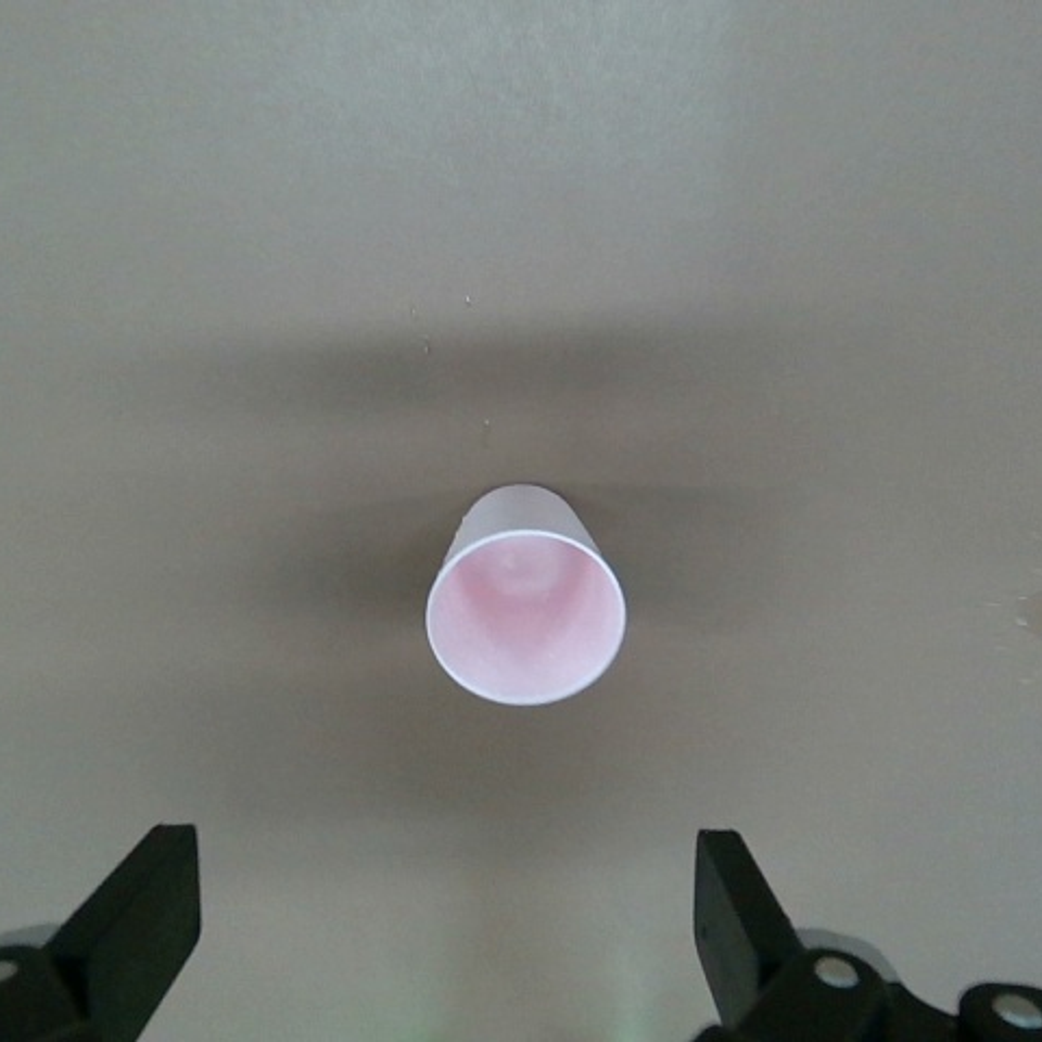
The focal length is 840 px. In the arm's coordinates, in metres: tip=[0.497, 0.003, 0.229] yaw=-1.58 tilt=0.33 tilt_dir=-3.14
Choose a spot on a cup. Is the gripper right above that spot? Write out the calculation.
Cup: at (543, 585)
Where the gripper would land: (477, 454)
Error right in the image ~ 0.030 m
Error up in the image ~ -0.063 m
Image right, in the arm's axes = (cos(yaw), sin(yaw)) = (cos(-1.58), sin(-1.58)) = (-0.009, -1.000)
Image up, in the arm's axes = (-sin(yaw), cos(yaw)) = (1.000, -0.009)
Move = error right * image right + error up * image up = 0.030 * (-0.009, -1.000) + (-0.063) * (1.000, -0.009) = (-0.063, -0.029) m
Goal = tip + move = (0.497, 0.003) + (-0.063, -0.029) = (0.434, -0.026) m
Length of the move = sqrt((-0.063)**2 + (-0.029)**2) = 0.069 m
Lined up (within 0.02 m)? 0.069 >= 0.02, so no
